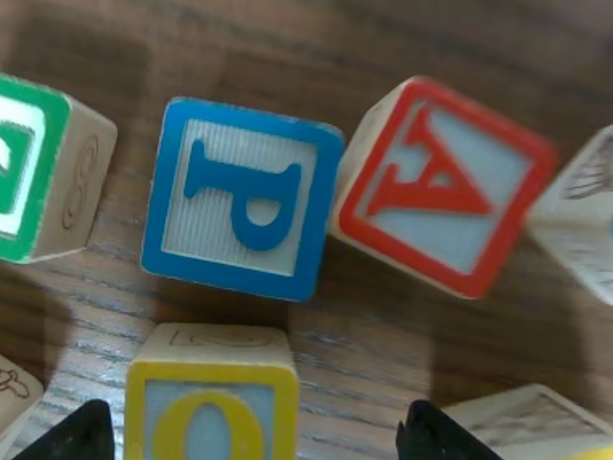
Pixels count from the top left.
- Specify the displacement of the fingertips to the yellow cube at x=211, y=401, resolved along the gripper's left-right, up-down and forward-back axes.
- 0.006 metres to the left, then 0.008 metres up, then 0.001 metres back
